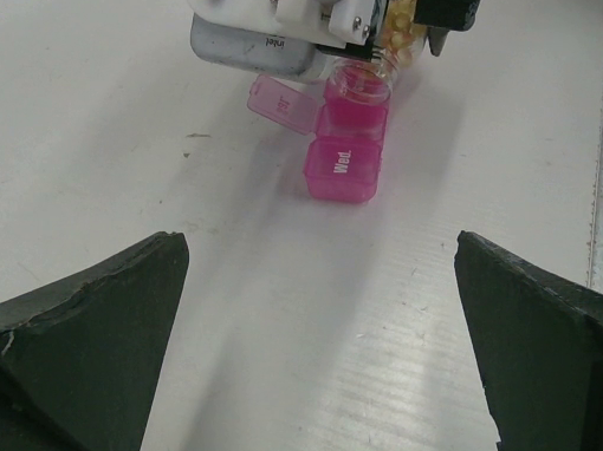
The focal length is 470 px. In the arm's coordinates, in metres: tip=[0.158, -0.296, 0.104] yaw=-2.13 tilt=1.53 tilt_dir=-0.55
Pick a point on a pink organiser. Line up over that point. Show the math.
Pink organiser: at (342, 168)
Spot straight below the gripper: (317, 243)
Error right in the image ≈ 0.006 m
Error up in the image ≈ 0.079 m
Image right, in the arm's axes = (cos(yaw), sin(yaw)) = (cos(-2.13), sin(-2.13)) = (-0.531, -0.848)
Image up, in the arm's axes = (-sin(yaw), cos(yaw)) = (0.848, -0.531)
Move = error right × image right + error up × image up = 0.006 × (-0.531, -0.848) + 0.079 × (0.848, -0.531) = (0.064, -0.047) m
Goal = tip + move = (0.158, -0.296) + (0.064, -0.047) = (0.222, -0.343) m
Distance to move = √(0.064² + (-0.047)²) = 0.079 m
Lined up before the move (within 0.02 m)? 0.079 ≥ 0.02, so no
